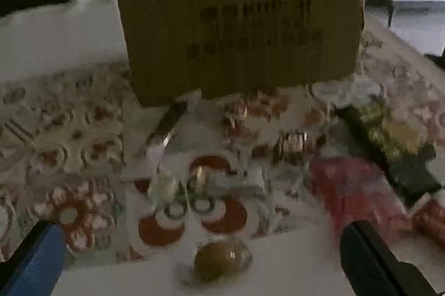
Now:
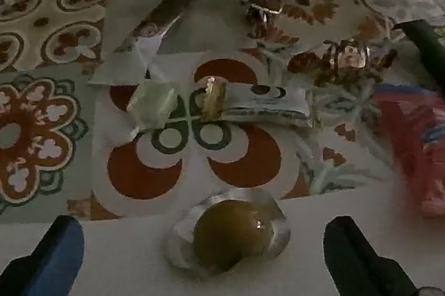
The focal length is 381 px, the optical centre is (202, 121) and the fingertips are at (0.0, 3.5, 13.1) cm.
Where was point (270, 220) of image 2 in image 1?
[240, 251]
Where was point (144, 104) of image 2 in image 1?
[158, 189]
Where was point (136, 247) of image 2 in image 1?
[158, 274]
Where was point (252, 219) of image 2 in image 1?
[228, 251]
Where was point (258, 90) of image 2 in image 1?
[230, 174]
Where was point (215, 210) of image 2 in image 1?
[205, 248]
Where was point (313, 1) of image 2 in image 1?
[272, 101]
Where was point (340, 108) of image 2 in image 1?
[288, 178]
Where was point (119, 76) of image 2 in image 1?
[139, 172]
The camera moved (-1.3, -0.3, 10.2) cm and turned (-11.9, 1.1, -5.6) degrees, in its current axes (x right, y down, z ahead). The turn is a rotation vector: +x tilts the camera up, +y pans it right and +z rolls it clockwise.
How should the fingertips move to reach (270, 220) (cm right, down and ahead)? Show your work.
In image 1: (240, 251)
Lens distortion: too large to triangulate
Depth ≈ 13.8 cm
Right of the camera = (x − centre x) × depth / focal length = (270 − 202) × 13.8 / 381 = 2.5 cm
Down from the camera = (y − centre y) × depth / focal length = (220 − 121) × 13.8 / 381 = 3.6 cm
Offset = (right, down, depth) − fingertips = (2.5, 3.6, 13.8) − (0.0, 3.5, 13.1) = (2.5, 0.1, 0.7) cm
Would closing now pinch that exact spot? maybe
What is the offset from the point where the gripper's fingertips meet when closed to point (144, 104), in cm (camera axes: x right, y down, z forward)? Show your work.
In image 1: (158, 189)
Lens distortion: small
Without the rotation = (158, 189) rotated by (11.9, -1.1, 5.6) degrees = (149, 104)
Shift in x = 149 − 144 = 5 px, too small to triangulate
Depth ≈ 17.6 cm
Right of the camera = (x − centre x) × depth / focal length = (144 − 202) × 17.6 / 381 = -2.7 cm
Down from the camera = (y − centre y) × depth / focal length = (104 − 121) × 17.6 / 381 = -0.8 cm
Offset = (right, down, depth) − fingertips = (-2.7, -0.8, 17.6) − (0.0, 3.5, 13.1) = (-2.7, -4.3, 4.5) cm
Would closing now pinch that exact spot? no
